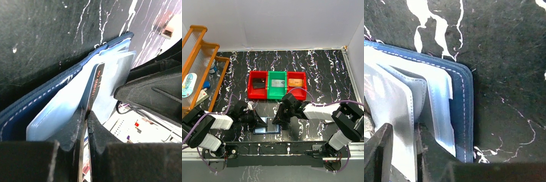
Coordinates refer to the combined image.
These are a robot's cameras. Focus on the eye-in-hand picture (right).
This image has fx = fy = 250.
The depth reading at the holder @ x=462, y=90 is 119 mm.
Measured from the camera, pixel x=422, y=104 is 136 mm away.
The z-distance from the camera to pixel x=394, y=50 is 130 mm.
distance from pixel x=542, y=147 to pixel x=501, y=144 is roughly 22 mm
